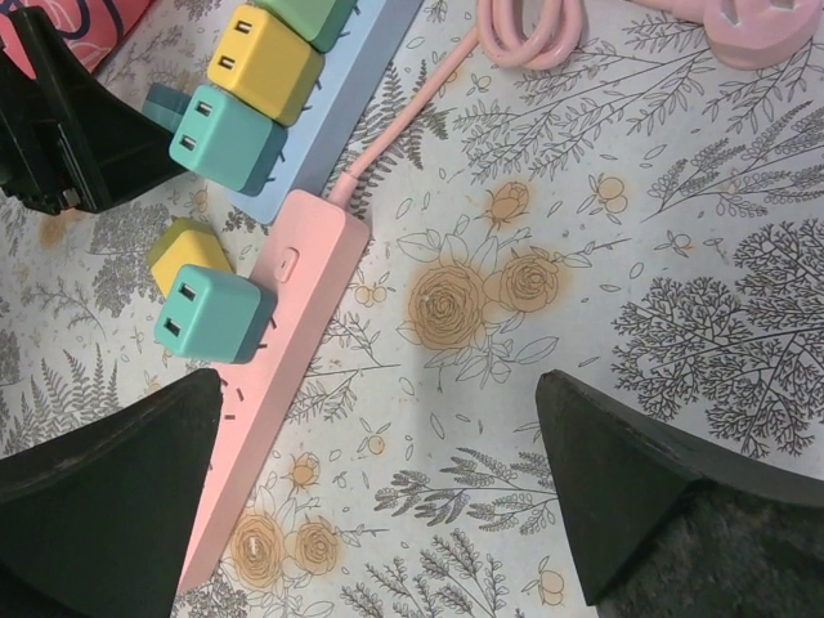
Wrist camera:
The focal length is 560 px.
How far is the pink power strip at pixel (268, 386) from where the picture was taken? I need it in centimeters.
Answer:
roughly 28.2 cm
For the pink power strip at pixel (268, 386), what's the left/right correction for the gripper? I need it in centimeters.
Answer:
left 5.7 cm
